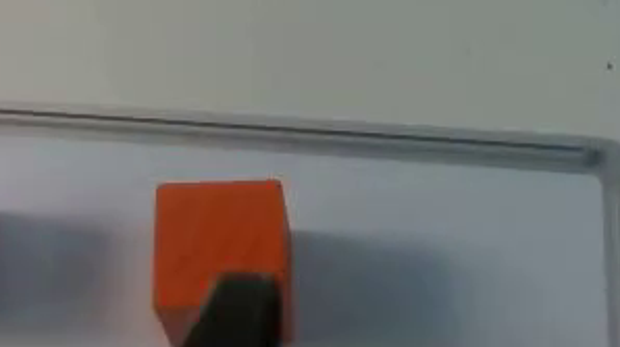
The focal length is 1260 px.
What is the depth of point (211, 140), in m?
0.56
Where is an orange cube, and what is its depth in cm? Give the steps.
Location: (223, 227)
Endpoints: (155, 265), (290, 260)
Apparent span = √((290 - 155)² + (265 - 260)²) = 135 px
Actual span ≈ 5.1 cm
Distance from the camera = focal length · actual span / apparent span = 1260 · 5.1 / 135 = 47.6 cm
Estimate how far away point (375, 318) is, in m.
0.52
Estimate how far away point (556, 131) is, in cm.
56.2
